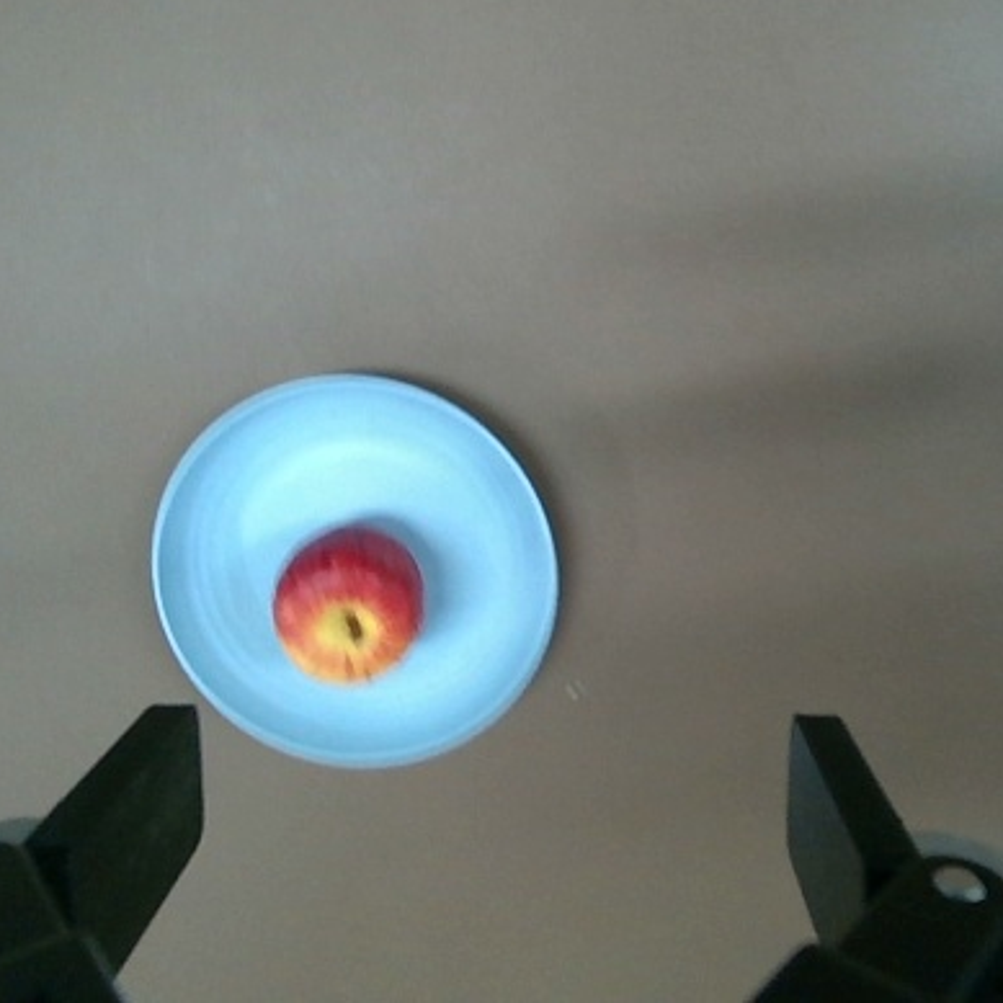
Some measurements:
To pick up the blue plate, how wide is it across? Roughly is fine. Roughly 20 centimetres.
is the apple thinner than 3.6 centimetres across no
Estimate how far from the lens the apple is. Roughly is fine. Looks like 45 centimetres.
